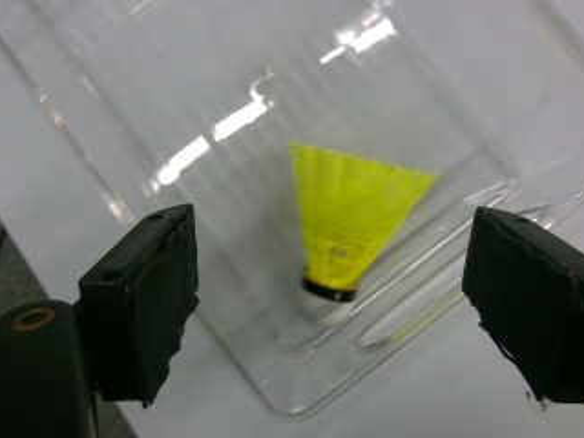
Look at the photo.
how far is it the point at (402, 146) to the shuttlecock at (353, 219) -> 6.2 centimetres
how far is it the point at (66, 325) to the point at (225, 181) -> 15.2 centimetres
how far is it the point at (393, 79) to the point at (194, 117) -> 10.9 centimetres
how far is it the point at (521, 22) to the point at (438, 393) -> 20.1 centimetres
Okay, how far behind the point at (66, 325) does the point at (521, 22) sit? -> 14.8 centimetres
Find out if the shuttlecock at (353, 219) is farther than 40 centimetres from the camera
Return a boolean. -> false
